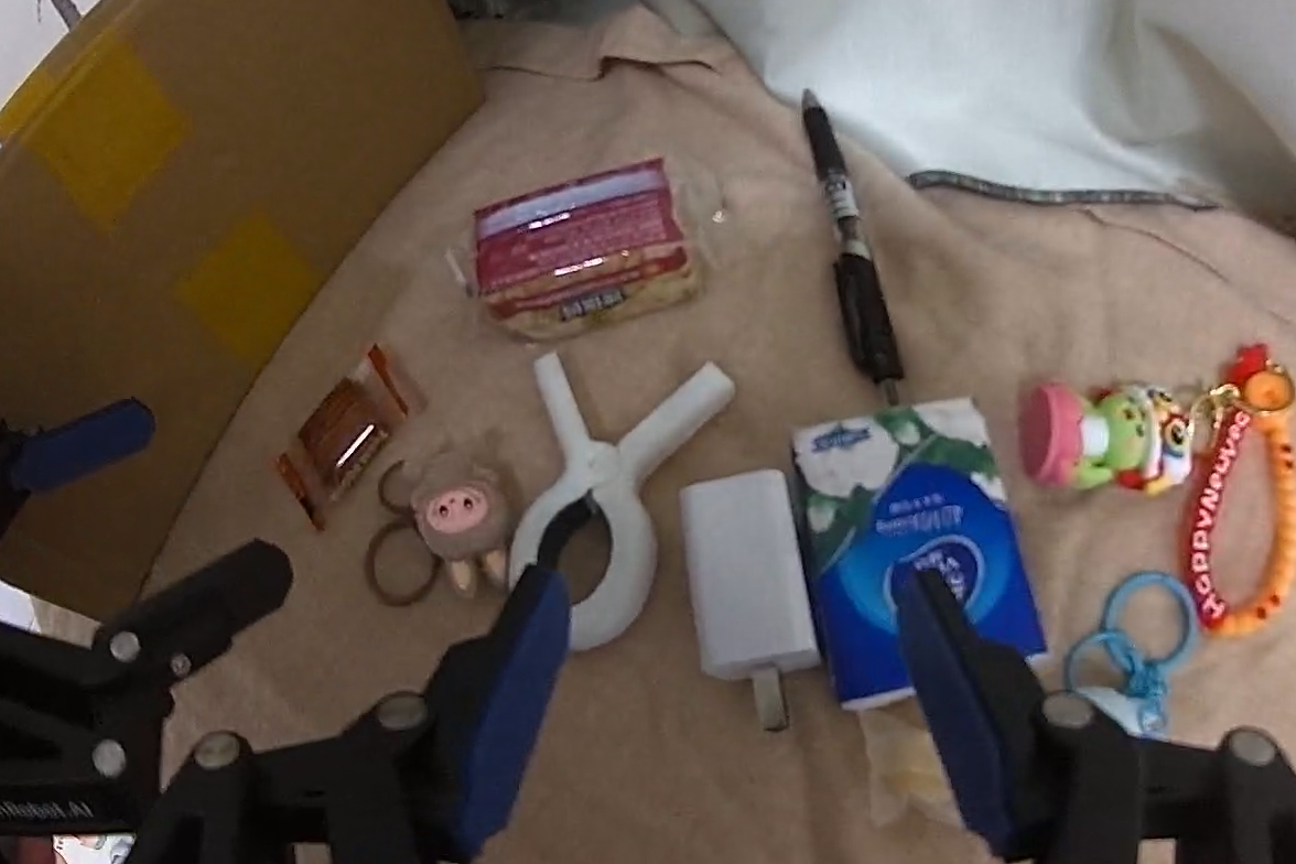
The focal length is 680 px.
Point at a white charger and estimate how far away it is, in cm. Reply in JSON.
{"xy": [748, 593], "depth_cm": 14.8}
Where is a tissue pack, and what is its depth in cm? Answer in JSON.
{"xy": [919, 538], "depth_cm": 15.3}
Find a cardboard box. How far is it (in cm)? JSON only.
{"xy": [181, 185], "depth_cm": 17.4}
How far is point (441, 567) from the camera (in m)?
0.193
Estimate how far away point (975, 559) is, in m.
0.149
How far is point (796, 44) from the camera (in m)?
0.249
